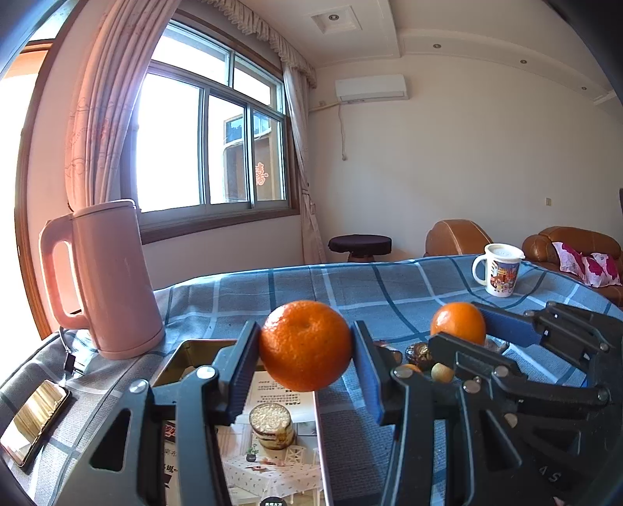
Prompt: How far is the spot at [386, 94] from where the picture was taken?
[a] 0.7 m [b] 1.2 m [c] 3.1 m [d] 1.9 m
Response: [d] 1.9 m

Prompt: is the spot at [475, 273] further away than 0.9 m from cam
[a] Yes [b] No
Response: [b] No

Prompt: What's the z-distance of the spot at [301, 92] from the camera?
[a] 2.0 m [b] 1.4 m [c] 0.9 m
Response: [a] 2.0 m

